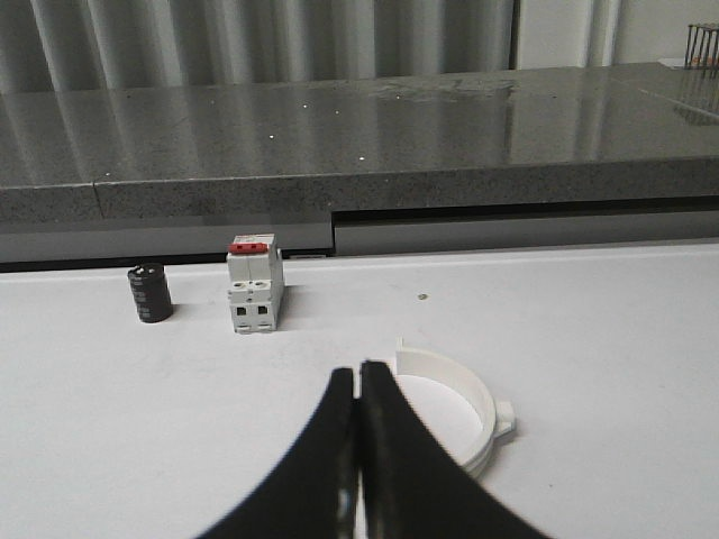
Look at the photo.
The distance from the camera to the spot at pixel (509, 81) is 960 millimeters.
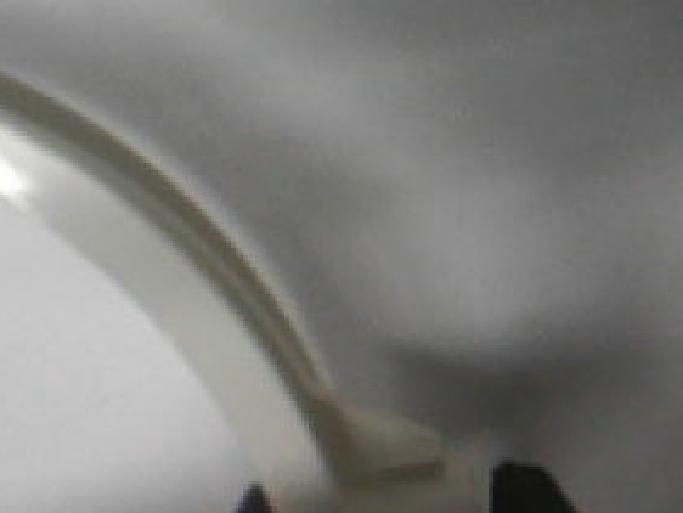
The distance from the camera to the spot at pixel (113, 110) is 131 millimeters.
